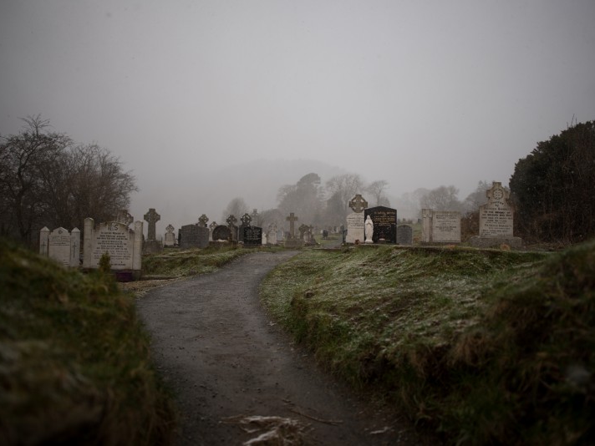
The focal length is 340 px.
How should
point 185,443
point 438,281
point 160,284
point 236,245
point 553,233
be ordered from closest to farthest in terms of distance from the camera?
point 185,443 → point 438,281 → point 160,284 → point 553,233 → point 236,245

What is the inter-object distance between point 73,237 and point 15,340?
18292mm

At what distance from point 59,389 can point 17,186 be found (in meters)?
27.9

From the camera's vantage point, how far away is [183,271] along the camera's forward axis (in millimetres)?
16714

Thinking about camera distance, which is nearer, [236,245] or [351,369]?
[351,369]

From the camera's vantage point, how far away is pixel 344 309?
6.50 metres

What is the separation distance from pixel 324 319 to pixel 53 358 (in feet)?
15.3

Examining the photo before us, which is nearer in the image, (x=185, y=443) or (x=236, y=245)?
(x=185, y=443)

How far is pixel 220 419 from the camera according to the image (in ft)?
14.0

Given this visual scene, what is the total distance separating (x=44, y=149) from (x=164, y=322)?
2254 centimetres

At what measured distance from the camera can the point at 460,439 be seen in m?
3.24

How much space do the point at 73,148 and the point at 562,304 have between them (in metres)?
39.2

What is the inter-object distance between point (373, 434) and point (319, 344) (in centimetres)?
223

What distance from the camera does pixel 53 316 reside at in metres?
3.09

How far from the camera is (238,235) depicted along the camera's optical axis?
1207 inches

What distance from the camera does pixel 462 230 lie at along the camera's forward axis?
23787mm

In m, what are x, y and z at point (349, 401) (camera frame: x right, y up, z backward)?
(0.71, -2.42, -4.59)

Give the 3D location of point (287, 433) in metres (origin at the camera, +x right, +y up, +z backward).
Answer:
(-0.11, -2.45, -3.99)

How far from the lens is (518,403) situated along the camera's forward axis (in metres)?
3.08

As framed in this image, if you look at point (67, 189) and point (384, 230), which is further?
point (67, 189)

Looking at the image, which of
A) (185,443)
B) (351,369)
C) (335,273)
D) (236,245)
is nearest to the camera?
(185,443)

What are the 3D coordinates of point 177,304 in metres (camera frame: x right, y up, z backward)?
(-3.46, -2.36, -10.02)

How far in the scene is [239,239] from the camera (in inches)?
1192
